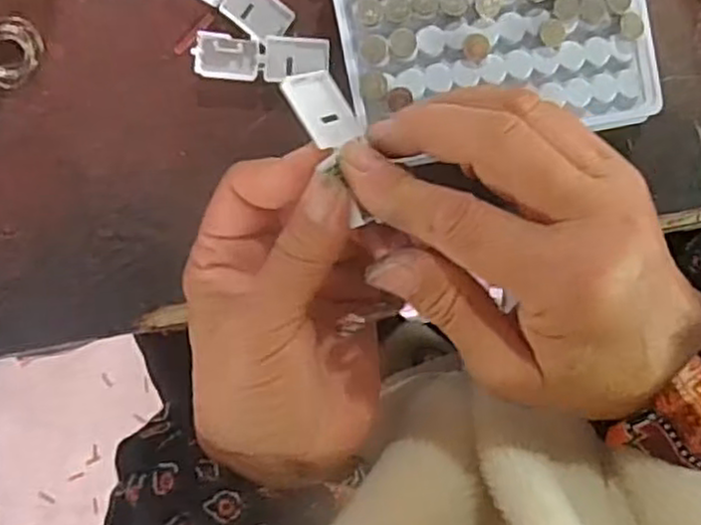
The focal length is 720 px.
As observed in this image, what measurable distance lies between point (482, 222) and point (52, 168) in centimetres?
19.9

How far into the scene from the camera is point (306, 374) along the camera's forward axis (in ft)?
0.82

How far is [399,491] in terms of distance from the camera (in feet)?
0.83

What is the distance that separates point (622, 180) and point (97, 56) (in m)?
0.23

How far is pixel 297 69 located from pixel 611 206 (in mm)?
159

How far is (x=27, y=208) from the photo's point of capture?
1.058 feet

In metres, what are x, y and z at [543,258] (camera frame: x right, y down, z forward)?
(0.057, -0.001, 0.206)

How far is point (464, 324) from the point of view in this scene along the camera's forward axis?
22.8 centimetres

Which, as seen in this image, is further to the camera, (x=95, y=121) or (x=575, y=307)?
(x=95, y=121)

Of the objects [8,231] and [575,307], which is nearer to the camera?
[575,307]

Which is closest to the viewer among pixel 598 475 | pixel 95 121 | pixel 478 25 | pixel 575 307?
pixel 575 307

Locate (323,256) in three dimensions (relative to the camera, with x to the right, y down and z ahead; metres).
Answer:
(-0.008, -0.002, 0.241)

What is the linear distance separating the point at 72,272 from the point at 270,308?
12.2cm

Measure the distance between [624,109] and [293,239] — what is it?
0.16 meters

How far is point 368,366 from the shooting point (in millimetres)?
281

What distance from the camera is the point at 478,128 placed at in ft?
0.70

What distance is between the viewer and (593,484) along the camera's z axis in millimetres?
261

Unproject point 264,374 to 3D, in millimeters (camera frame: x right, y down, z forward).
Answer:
(-27, 36, 245)

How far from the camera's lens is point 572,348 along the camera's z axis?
21.4cm

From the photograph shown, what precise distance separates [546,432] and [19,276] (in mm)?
229

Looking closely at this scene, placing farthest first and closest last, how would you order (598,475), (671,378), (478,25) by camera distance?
(478,25)
(598,475)
(671,378)

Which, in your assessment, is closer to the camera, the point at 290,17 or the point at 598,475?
the point at 598,475

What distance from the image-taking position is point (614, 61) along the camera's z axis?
0.964ft
